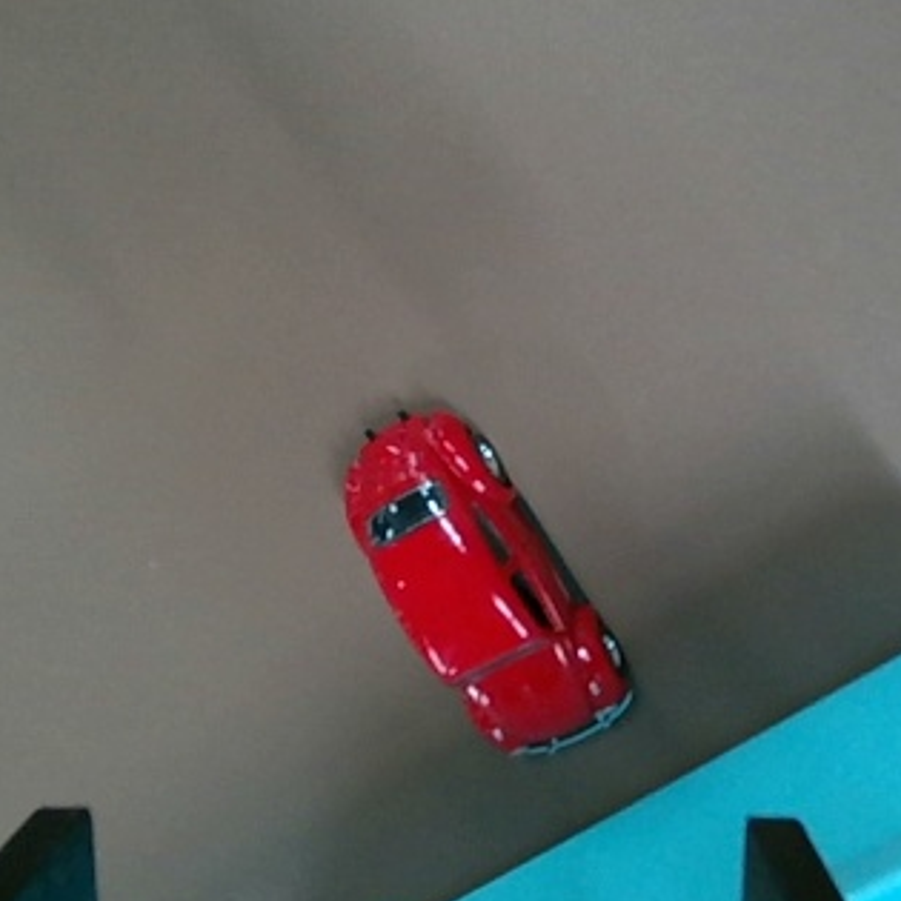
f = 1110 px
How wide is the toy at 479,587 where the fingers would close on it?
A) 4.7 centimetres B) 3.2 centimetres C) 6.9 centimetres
A)
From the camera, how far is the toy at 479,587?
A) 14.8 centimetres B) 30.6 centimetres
B)
